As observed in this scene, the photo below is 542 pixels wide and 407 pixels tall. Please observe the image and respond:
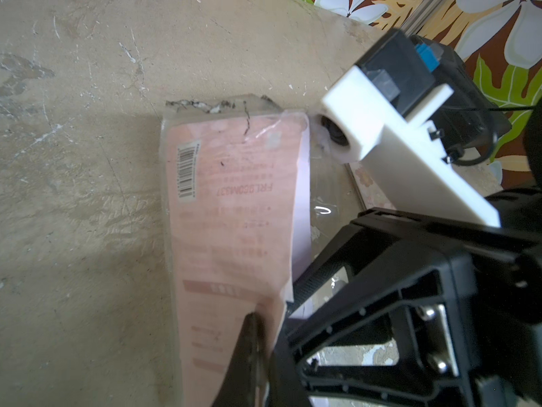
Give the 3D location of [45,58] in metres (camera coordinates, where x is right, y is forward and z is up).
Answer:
(-0.187, 0.181, 0.113)

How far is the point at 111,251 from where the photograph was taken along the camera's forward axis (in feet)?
0.49

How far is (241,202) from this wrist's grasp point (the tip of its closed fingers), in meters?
0.05

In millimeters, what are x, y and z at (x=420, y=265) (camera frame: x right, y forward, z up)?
(55, 86, -21)

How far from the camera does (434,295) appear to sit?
85 mm

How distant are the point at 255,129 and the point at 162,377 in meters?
0.15

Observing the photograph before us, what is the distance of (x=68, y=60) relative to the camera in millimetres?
189

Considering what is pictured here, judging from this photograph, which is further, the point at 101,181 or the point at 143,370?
the point at 101,181

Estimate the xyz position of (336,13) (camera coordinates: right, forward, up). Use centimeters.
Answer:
(14.7, 51.0, 39.9)

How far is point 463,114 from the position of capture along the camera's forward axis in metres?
0.42

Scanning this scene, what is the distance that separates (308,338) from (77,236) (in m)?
0.15

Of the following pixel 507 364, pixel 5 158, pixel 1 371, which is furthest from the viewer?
pixel 5 158

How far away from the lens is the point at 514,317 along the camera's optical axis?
78mm

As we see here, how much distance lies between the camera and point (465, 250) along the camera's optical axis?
0.09m

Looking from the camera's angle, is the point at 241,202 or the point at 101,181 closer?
the point at 241,202

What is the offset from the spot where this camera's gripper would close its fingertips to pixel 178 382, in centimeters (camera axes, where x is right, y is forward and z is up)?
(-5.4, 4.5, -5.5)

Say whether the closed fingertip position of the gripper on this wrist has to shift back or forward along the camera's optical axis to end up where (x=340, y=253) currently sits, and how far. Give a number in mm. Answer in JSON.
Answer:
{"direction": "forward", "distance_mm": 30}

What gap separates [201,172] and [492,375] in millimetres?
135

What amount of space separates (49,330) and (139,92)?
0.601 feet

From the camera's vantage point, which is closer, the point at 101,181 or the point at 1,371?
the point at 1,371

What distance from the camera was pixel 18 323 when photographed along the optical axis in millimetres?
120

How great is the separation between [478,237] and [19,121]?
0.28 m

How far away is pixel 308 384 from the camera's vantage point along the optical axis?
0.318 ft

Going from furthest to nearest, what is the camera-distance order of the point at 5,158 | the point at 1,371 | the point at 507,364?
the point at 5,158, the point at 1,371, the point at 507,364

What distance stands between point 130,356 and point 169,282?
44 mm

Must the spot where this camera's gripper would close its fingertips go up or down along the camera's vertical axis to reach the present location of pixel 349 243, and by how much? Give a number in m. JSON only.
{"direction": "up", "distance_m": 0.029}

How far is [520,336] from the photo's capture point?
0.08 metres
